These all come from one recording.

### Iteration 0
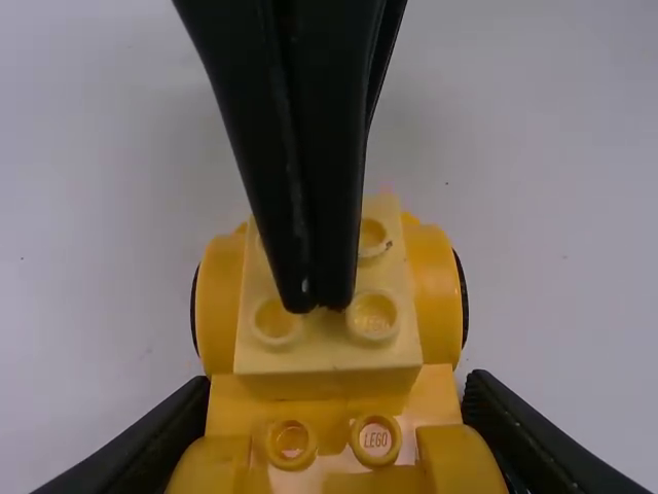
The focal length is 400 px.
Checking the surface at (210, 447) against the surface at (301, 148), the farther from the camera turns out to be the surface at (210, 447).
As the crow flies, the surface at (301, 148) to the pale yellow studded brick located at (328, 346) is 33 millimeters.

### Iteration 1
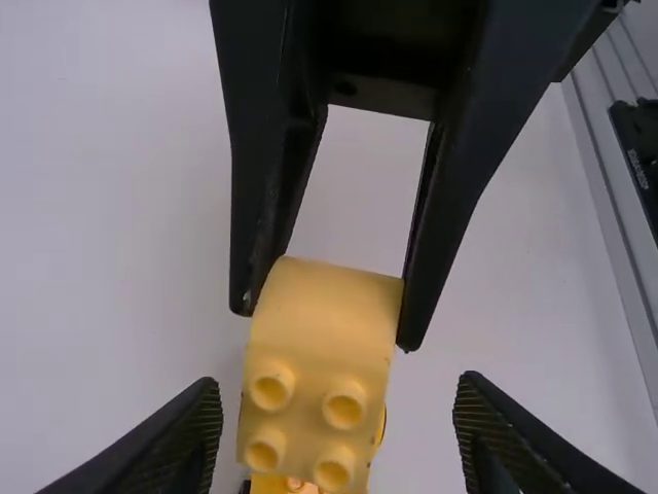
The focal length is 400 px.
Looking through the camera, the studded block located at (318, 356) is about 82 millimeters away.

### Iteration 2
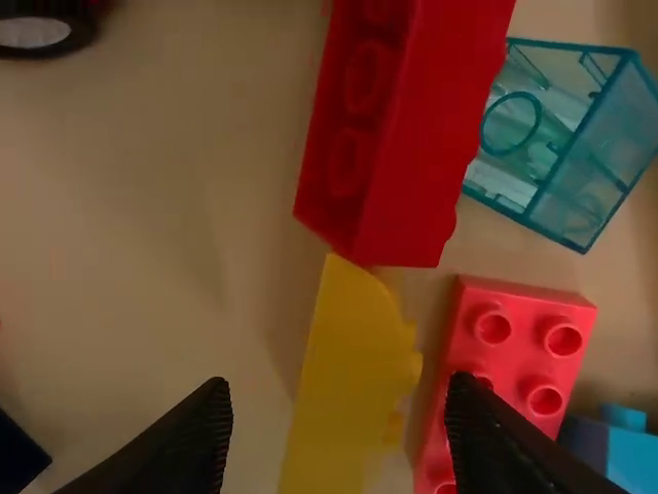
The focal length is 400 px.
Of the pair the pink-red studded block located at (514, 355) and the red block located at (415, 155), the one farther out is the pink-red studded block.
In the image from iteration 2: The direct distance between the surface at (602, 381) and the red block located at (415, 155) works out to 87 millimeters.
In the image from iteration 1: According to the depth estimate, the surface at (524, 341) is 279 millimeters from the camera.
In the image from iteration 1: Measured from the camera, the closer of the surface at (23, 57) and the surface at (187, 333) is the surface at (187, 333).
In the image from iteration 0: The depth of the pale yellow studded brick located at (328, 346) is 67 millimeters.
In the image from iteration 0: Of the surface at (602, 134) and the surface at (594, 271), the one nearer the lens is the surface at (594, 271).
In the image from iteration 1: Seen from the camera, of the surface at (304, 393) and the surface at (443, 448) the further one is the surface at (443, 448).
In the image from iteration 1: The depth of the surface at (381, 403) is 82 millimeters.
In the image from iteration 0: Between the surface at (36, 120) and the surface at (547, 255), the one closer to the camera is the surface at (547, 255).
